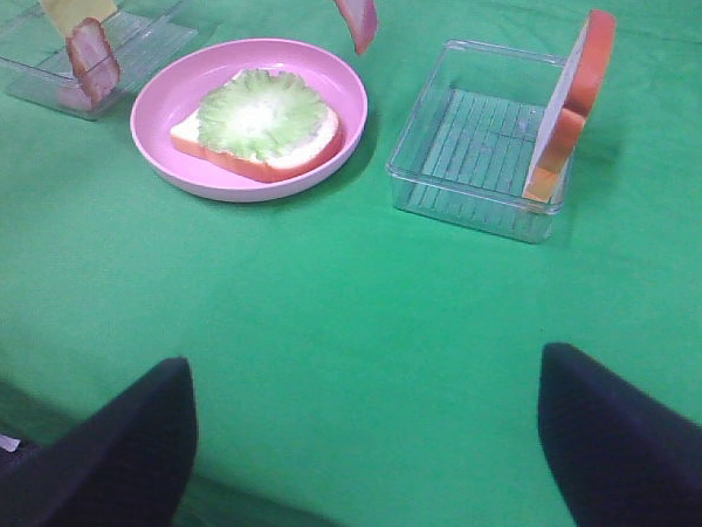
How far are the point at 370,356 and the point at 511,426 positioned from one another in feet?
0.322

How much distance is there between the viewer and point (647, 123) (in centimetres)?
53.6

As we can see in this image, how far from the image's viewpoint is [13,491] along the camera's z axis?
7.5 cm

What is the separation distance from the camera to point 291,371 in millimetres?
388

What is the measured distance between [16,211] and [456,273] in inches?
13.90

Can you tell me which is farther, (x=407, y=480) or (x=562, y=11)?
(x=562, y=11)

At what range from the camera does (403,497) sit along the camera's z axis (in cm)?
34.0

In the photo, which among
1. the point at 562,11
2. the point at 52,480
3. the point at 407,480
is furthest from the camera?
the point at 562,11

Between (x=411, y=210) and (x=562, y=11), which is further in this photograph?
(x=562, y=11)

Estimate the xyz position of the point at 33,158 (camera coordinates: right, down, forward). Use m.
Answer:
(-0.276, -0.091, 0.513)

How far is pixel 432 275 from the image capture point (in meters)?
0.432

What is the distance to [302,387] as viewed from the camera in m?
0.381

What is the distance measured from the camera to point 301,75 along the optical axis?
0.564 metres

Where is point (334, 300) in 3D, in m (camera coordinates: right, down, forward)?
(-0.012, 0.026, 0.420)

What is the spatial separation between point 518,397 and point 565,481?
0.904ft

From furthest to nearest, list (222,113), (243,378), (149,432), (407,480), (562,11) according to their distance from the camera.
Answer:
(562,11) → (222,113) → (243,378) → (407,480) → (149,432)

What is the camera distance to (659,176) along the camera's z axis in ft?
1.621

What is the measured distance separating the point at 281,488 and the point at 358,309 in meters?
0.127

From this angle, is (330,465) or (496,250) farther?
(496,250)

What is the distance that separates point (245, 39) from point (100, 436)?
1.975 ft

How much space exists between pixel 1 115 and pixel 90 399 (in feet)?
1.057

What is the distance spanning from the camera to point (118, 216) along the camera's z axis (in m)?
0.472

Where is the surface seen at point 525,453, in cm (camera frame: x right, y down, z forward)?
(10.4, 11.2, 35.3)
